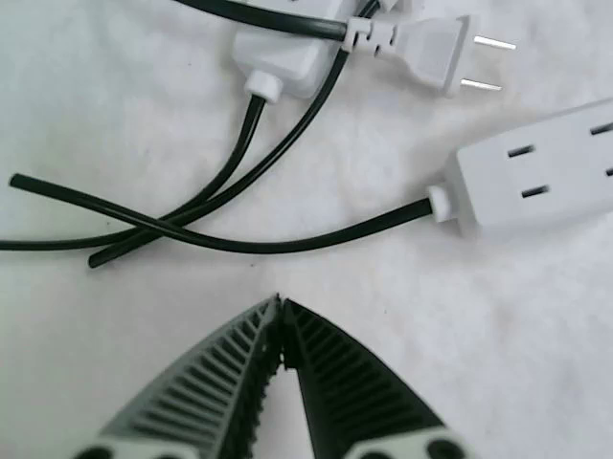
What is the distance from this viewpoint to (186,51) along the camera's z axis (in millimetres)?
178

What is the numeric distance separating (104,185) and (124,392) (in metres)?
0.082

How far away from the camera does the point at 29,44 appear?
0.602ft

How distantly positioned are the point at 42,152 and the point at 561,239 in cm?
19.9

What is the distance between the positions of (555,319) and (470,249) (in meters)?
0.035

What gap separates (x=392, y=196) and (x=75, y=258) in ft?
0.420

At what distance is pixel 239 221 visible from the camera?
6.44 inches

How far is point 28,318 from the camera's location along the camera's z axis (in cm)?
17.6

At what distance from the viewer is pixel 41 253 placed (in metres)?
0.179

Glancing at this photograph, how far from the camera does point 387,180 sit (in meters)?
0.157

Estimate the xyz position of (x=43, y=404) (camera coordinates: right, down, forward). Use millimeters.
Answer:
(-101, 71, 173)

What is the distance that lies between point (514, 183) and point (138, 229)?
13.2 centimetres

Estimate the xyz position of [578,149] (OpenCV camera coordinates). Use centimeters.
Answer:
(7.7, -2.1, 12.0)

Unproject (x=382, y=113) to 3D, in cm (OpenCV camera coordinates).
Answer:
(3.1, -4.1, 15.9)

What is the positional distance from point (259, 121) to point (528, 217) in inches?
3.95

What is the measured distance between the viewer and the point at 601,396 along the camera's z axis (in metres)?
0.141

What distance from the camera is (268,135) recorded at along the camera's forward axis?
0.550 ft

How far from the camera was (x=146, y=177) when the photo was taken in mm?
175
